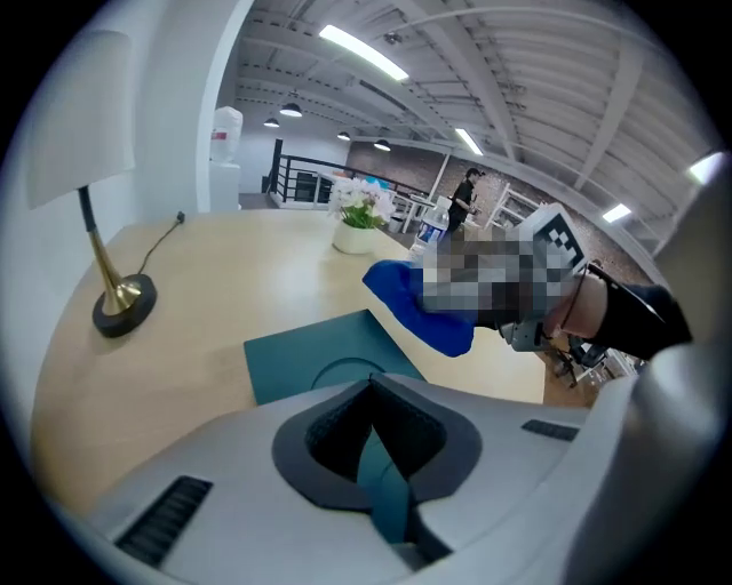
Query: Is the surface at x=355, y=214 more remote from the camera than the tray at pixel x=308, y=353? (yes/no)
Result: Yes
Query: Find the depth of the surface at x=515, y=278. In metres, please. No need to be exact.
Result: 0.14 metres
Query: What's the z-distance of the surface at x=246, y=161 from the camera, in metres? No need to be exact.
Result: 3.37 metres
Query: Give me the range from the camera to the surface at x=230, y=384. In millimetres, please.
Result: 157 millimetres
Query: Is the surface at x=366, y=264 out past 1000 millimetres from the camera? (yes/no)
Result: No
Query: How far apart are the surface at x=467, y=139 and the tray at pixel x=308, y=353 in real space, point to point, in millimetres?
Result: 4579 millimetres
